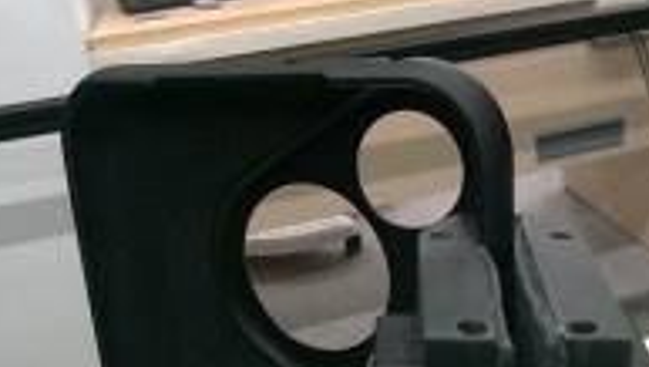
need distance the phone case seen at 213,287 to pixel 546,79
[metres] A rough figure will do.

1.4 m or so.

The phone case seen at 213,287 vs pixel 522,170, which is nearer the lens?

It looks like the phone case seen at 213,287 is nearer.

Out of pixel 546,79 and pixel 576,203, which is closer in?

The closer one is pixel 546,79.

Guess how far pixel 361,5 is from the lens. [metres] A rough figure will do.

Its depth is about 1.3 m.

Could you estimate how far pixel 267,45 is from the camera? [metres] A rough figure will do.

The depth is 1.3 m.

